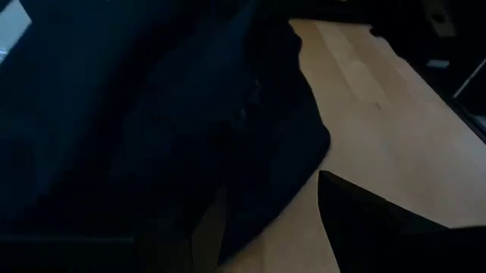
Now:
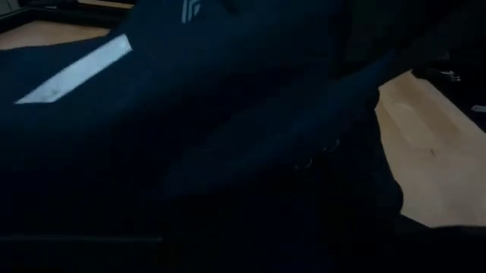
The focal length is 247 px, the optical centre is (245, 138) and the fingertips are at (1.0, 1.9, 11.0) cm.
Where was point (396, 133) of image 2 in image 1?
[347, 89]
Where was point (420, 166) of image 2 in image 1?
[365, 119]
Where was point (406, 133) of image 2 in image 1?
[356, 90]
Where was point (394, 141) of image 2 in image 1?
[337, 94]
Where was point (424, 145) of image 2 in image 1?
[371, 99]
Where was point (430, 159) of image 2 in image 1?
[375, 112]
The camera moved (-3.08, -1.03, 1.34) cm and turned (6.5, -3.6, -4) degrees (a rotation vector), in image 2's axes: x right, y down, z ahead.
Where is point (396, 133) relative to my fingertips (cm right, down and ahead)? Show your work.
Same point in image 1: (347, 89)
Lens distortion: small
With the camera's turn undone = (347, 89) rotated by (-6.5, 3.6, 4) degrees = (366, 124)
Disparity in x = 366 - 396 = -30 px
Pixels from centre = 366 - 245 = 121 px
Depth = (focal length * move right - pixels from centre * move ahead) / disparity = (247 * (-3.08) - 121 * 1.34) / (-30) = (-760.76 - 162.14) / (-30) = -922.9 / (-30) = 30.8 cm
Right of the camera ~ 19.1 cm
Down from the camera ~ -0.7 cm
Offset = (right, down, depth) - fingertips = (19.1, -0.7, 30.8) - (1.0, 1.9, 11.0) = (18.1, -2.6, 19.8) cm
Between the fingers? no
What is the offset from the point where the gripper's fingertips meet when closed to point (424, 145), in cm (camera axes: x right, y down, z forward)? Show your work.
Same point in image 1: (371, 99)
Lens distortion: small
With the camera's turn undone = (371, 99) rotated by (-6.5, 3.6, 4) degrees = (391, 136)
Disparity in x = 391 - 424 = -33 px
Pixels from centre = 391 - 245 = 146 px
Depth = (focal length * move right - pixels from centre * move ahead) / disparity = (247 * (-3.08) - 146 * 1.34) / (-33) = (-760.76 - 195.64) / (-33) = -956.4 / (-33) = 29.0 cm
Right of the camera ~ 21.4 cm
Down from the camera ~ 0.7 cm
Offset = (right, down, depth) - fingertips = (21.4, 0.7, 29.0) - (1.0, 1.9, 11.0) = (20.4, -1.2, 18.0) cm
Between the fingers? no
